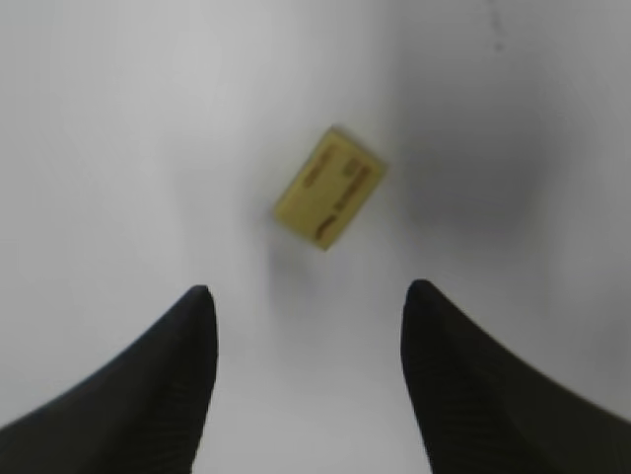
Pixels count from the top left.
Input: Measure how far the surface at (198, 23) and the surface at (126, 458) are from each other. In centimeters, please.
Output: 11.5 centimeters
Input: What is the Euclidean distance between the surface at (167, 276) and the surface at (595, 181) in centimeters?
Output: 14.3 centimeters
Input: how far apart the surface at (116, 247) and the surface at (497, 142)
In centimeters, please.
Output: 12.7 centimeters
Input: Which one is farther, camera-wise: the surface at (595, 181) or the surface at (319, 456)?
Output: the surface at (319, 456)
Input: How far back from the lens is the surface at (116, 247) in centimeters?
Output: 16.0 centimeters
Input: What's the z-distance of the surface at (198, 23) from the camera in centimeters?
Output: 13.9 centimeters
